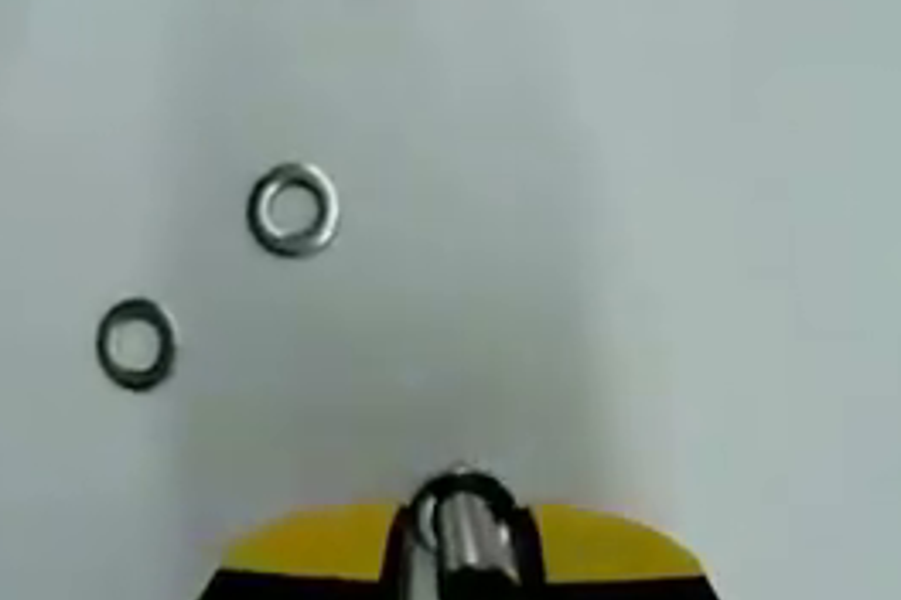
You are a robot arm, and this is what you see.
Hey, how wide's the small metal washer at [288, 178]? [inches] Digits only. 0.7
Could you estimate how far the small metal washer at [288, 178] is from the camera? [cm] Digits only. 14.8
